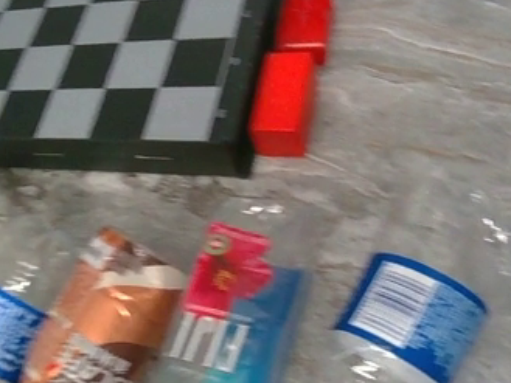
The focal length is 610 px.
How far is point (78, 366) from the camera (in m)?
0.30
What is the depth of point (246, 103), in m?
0.36
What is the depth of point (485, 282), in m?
0.26
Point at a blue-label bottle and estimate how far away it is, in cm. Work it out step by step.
Location: (390, 343)
Edge pixels: (339, 320), (454, 375)
Size in the image = √((454 - 339)² + (375 - 320)²) = 127 px
Real size ≈ 5.2 cm
Distance = focal length × real size / size in the image = 610 × 5.2 / 127 = 25.0 cm
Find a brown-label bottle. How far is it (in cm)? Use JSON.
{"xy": [87, 366], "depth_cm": 29.7}
